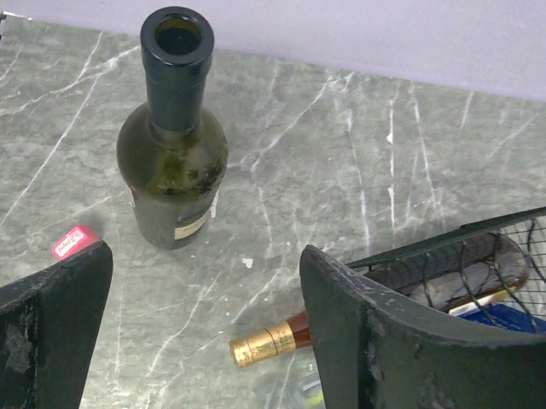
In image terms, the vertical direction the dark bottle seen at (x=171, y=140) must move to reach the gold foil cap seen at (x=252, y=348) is down.
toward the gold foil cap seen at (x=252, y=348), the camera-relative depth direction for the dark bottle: farther
